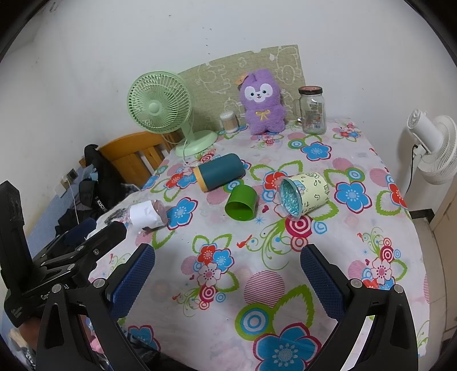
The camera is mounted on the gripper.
Tell me the x, y and z of the green cup as seen from the camera, in inches, with x right, y down, z forward.
Answer: (1.2, -0.1, 12.0)
Give the purple plush's coordinates in the camera frame, in inches, with axes x right, y down, z forward.
Answer: (4.0, -12.6, 18.8)
Give me the signed offset of the green fan from the camera along each of the axes x right, y down, z forward, in inches.
Answer: (-7.7, -10.9, 16.8)
